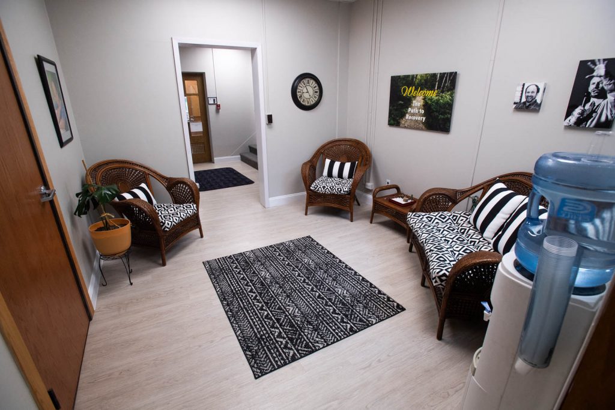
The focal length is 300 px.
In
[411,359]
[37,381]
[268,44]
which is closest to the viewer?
[37,381]

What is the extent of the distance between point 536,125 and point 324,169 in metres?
2.42

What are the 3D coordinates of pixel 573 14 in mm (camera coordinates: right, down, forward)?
(1828, -1307, 2037)

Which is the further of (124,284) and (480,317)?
(124,284)

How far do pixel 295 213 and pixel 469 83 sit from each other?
244cm

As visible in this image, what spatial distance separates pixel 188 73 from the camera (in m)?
6.34

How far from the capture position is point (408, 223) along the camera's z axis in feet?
8.83

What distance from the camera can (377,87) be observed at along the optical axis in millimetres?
3777

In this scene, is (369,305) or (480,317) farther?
(369,305)

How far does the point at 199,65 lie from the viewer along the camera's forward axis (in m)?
6.35

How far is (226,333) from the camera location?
201 centimetres

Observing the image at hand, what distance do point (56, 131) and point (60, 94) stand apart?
0.54m

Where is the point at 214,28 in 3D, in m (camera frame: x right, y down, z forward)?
(-1.05, -1.98, 3.33)

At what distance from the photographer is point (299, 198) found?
448 cm

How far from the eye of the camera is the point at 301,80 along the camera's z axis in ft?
13.0

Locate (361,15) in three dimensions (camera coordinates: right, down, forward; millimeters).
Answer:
(701, -2442, 3830)

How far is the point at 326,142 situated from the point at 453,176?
73.5 inches

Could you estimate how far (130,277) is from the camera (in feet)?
8.40

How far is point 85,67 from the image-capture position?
2.90 m

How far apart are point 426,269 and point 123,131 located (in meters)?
3.28

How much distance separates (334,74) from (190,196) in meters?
2.58

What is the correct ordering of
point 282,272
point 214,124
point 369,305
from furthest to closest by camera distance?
point 214,124, point 282,272, point 369,305
